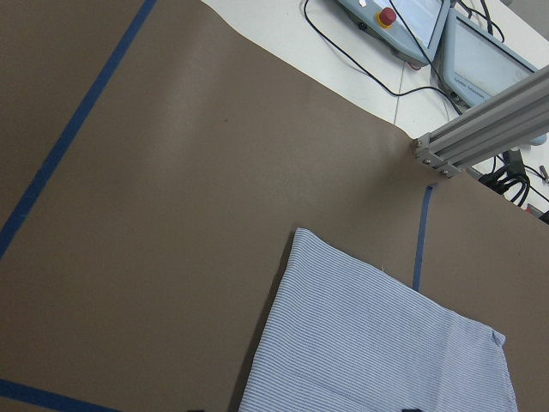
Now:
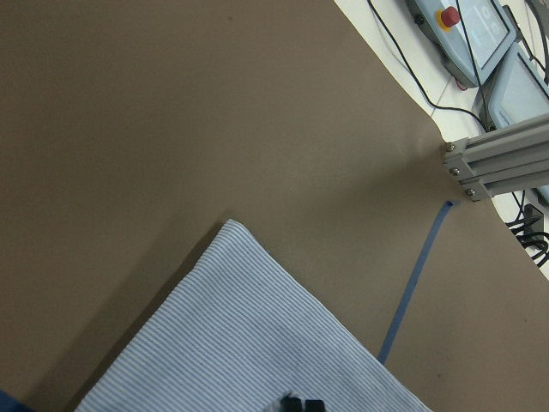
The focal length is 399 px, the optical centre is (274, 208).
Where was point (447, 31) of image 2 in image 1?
[388, 28]
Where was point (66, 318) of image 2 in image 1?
[201, 371]
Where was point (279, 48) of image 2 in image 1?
[267, 125]
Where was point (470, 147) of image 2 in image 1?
[433, 140]
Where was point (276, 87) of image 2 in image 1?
[275, 156]
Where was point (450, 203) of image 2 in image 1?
[431, 187]
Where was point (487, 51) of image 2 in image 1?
[429, 29]
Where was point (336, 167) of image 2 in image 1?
[336, 197]
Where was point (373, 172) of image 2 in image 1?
[364, 188]
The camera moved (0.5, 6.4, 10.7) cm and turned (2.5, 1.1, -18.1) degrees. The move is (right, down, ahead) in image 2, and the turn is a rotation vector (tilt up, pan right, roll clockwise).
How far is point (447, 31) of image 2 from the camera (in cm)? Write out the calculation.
Same point in image 1: (388, 28)
Lens distortion: small
Corrected for the turn = (388, 28) rotated by (-2.5, -1.1, 18.1) degrees = (424, 91)
Parallax in y = 91 − 31 = 60 px
Pixels from centre = 91 − 208 = -117 px
Depth = (focal length × move down − pixels from centre × move ahead) / parallax = (399 × 6.4 − (-117) × 10.7) / 60 = (2553.6 − (-1251.9)) / 60 = 3805.5 / 60 = 63.4 cm
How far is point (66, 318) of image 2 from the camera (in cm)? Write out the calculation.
Same point in image 1: (201, 371)
Lens distortion: small
Corrected for the turn = (201, 371) rotated by (-2.5, -1.1, 18.1) degrees = (141, 359)
Parallax in x = 141 − 66 = 75 px
Pixels from centre = 141 − 274 = -133 px
Depth = (focal length × move right − pixels from centre × move ahead) / parallax = (399 × 0.5 − (-133) × 10.7) / 75 = (199.5 − (-1423.1)) / 75 = 1622.6 / 75 = 21.6 cm
